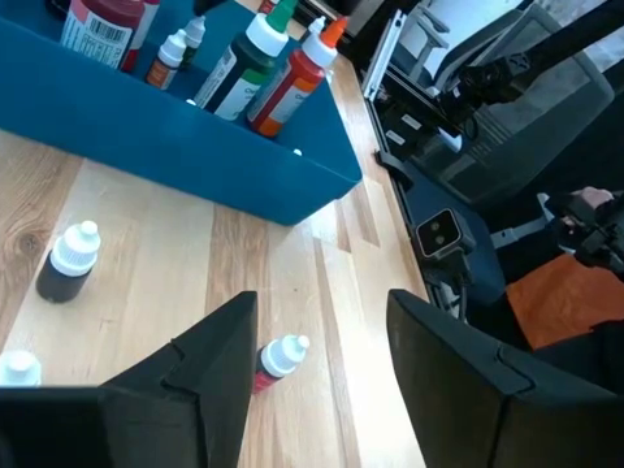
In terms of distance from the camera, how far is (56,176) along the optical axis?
228 millimetres

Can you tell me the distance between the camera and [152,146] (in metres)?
0.25

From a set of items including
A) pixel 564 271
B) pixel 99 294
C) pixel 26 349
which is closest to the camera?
pixel 26 349

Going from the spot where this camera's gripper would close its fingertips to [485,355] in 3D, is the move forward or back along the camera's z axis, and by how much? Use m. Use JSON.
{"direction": "back", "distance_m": 0.040}

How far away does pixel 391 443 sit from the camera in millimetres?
278

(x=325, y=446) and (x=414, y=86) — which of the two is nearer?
(x=325, y=446)

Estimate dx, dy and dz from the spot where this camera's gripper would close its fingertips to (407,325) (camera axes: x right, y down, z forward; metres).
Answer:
(0.017, -0.001, -0.019)

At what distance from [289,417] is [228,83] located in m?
0.23

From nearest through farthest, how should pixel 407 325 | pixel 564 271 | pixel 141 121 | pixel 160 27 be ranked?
pixel 407 325 < pixel 141 121 < pixel 160 27 < pixel 564 271

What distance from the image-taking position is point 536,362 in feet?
0.23

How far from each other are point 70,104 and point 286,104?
0.649 feet

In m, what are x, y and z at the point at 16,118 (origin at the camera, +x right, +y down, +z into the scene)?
(-0.161, -0.063, 0.218)

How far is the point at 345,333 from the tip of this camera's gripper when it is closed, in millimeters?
211

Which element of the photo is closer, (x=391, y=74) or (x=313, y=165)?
(x=313, y=165)

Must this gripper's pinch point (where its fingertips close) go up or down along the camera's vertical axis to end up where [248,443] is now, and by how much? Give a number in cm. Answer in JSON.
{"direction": "down", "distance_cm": 8.7}

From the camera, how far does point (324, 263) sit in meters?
0.35

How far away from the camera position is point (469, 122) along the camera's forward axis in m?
0.95

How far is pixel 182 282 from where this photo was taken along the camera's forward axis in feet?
0.80

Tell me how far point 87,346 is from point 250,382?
0.423ft

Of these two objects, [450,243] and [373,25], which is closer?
[450,243]

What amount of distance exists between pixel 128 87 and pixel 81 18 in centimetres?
5.4

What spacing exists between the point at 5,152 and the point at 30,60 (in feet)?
0.18

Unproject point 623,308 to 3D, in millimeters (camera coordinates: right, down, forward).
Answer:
(1413, 341, 1977)

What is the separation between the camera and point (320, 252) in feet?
1.16

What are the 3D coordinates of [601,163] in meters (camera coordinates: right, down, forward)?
(1.302, -0.319, 1.963)

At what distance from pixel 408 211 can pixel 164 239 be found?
1.153 feet

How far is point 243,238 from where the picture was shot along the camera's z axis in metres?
0.30
